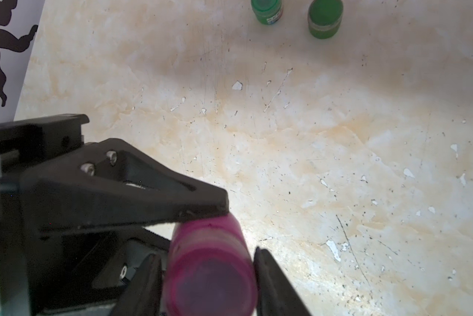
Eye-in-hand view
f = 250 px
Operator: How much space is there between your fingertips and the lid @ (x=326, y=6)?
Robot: 26 cm.
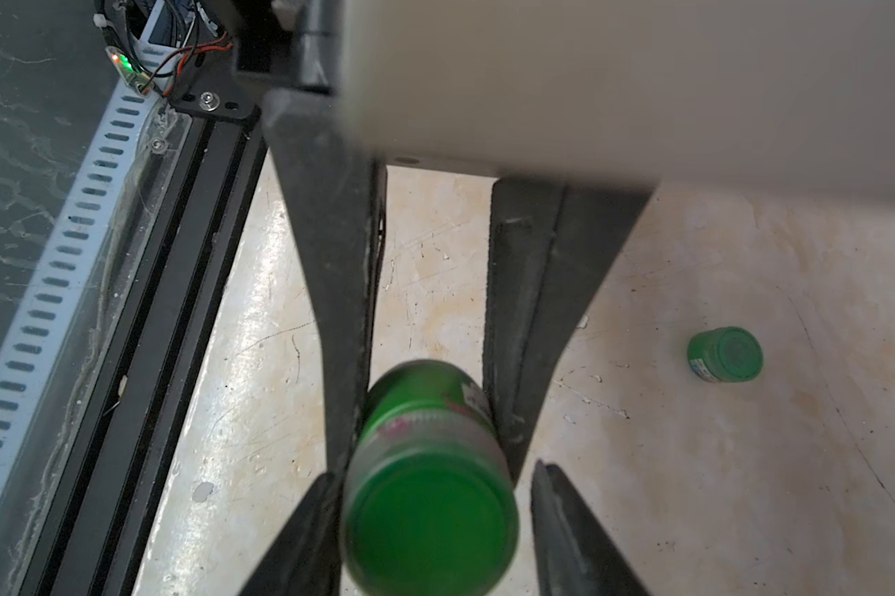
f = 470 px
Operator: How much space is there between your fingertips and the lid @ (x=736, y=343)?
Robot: 29 cm.
